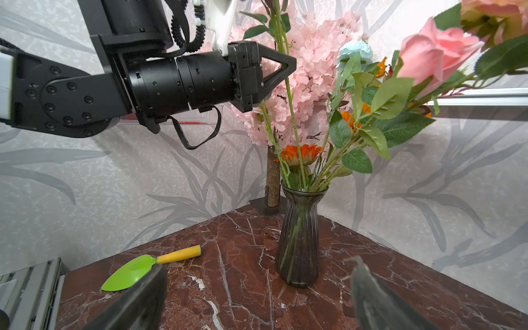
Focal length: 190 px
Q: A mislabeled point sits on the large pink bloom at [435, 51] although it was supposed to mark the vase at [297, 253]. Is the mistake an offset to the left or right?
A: Right
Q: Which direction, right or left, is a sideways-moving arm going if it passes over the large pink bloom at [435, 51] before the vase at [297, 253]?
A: Left
